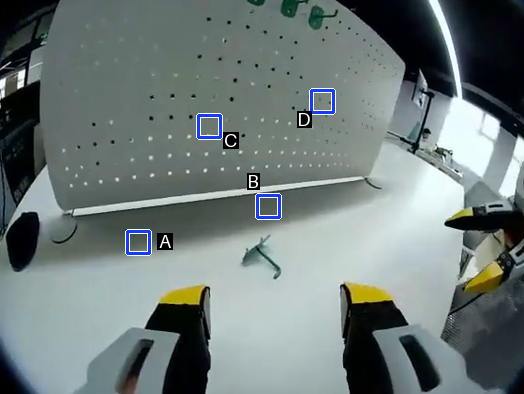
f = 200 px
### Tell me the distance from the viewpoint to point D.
302 millimetres.

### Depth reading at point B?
317 millimetres.

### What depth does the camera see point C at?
242 millimetres.

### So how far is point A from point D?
348 millimetres.

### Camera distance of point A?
201 millimetres.

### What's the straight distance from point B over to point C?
154 millimetres.

